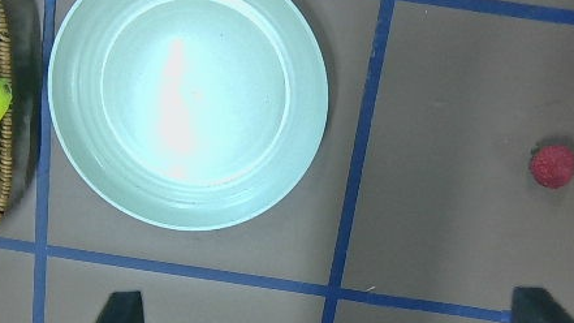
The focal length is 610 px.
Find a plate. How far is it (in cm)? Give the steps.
Pixel: (189, 74)
Edges: (48, 90), (327, 90)
Apparent size = 327 − 48 = 279 px
Actual size ≈ 19.6 cm
Depth = focal length × actual size / apparent size = 610 × 19.6 / 279 = 42.9 cm
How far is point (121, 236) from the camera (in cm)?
48.6
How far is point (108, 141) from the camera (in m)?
0.45
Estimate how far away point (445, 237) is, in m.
0.47
